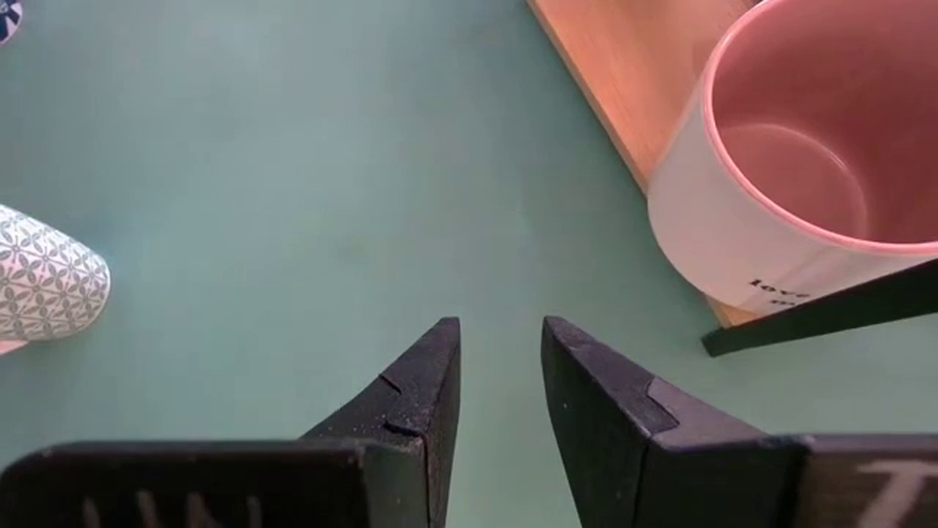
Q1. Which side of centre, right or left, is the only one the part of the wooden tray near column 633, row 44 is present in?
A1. Right.

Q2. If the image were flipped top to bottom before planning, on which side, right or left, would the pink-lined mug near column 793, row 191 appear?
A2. Right.

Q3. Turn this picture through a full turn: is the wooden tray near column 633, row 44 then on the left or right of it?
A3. Right.

